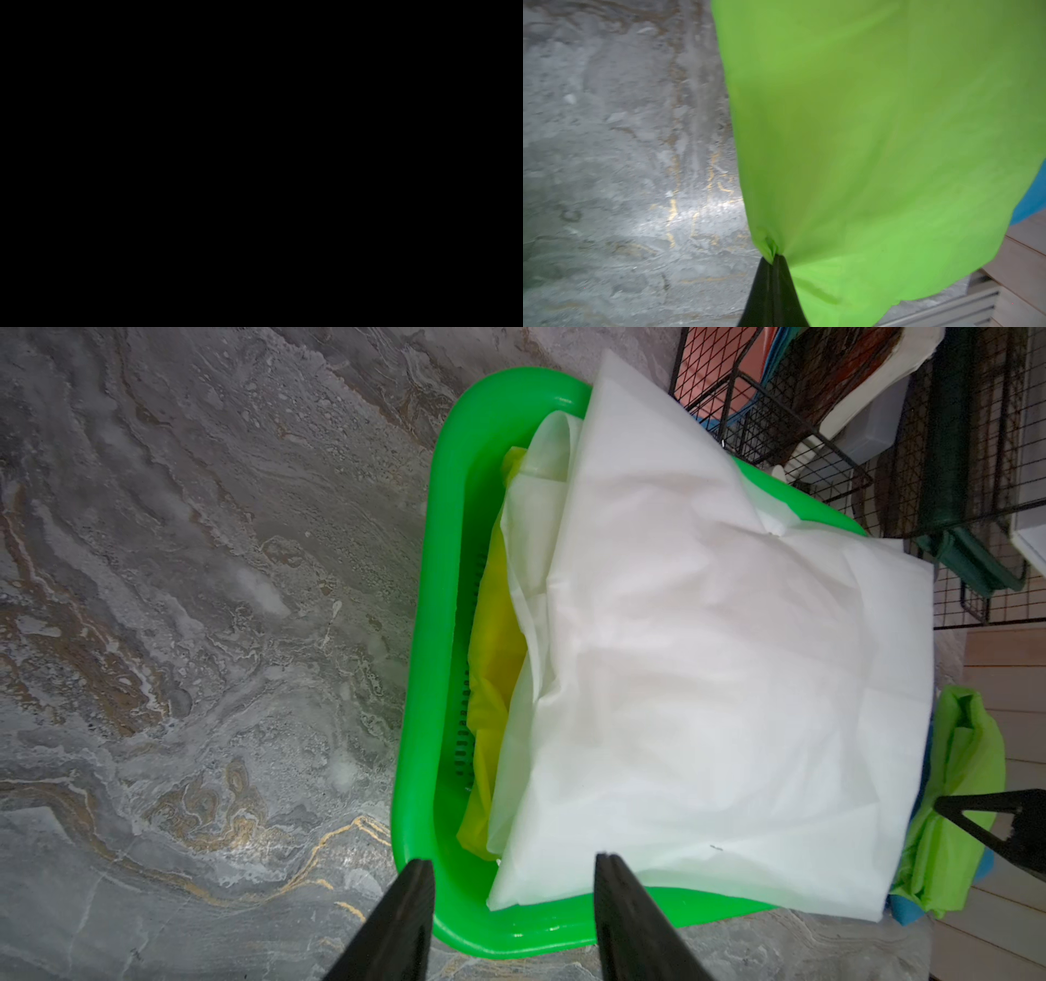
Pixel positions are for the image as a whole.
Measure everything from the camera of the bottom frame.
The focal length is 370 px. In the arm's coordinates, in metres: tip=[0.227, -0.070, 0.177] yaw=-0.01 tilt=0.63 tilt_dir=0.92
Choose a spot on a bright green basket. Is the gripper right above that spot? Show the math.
Bright green basket: pixel (419, 723)
Where the gripper would land: (418, 744)
Gap right in the picture ≈ -0.014 m
Gap up in the picture ≈ 0.026 m
Picture right, in the arm's axes = (cos(yaw), sin(yaw)) = (cos(-0.01), sin(-0.01)) = (1.000, -0.010)
Picture up, in the arm's axes = (-sin(yaw), cos(yaw)) = (0.010, 1.000)
Move = gap right × picture right + gap up × picture up = -0.014 × (1.000, -0.010) + 0.026 × (0.010, 1.000) = (-0.014, 0.026) m
New position = tip + move = (0.227, -0.070) + (-0.014, 0.026) = (0.213, -0.044) m
Distance to move = √((-0.014)² + 0.026²) = 0.030 m
Lined up (within 0.02 m)? 0.030 ≥ 0.02, so no
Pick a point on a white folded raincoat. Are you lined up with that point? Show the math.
White folded raincoat: pixel (707, 678)
Where the gripper would land: (418, 744)
Gap right in the picture ≈ 0.107 m
Gap up in the picture ≈ 0.042 m
Picture right, in the arm's axes = (cos(yaw), sin(yaw)) = (cos(-0.01), sin(-0.01)) = (1.000, -0.010)
Picture up, in the arm's axes = (-sin(yaw), cos(yaw)) = (0.010, 1.000)
Move = gap right × picture right + gap up × picture up = 0.107 × (1.000, -0.010) + 0.042 × (0.010, 1.000) = (0.107, 0.041) m
New position = tip + move = (0.227, -0.070) + (0.107, 0.041) = (0.334, -0.029) m
Distance to move = √(0.107² + 0.041²) = 0.115 m
Lined up (within 0.02 m)? 0.115 ≥ 0.02, so no
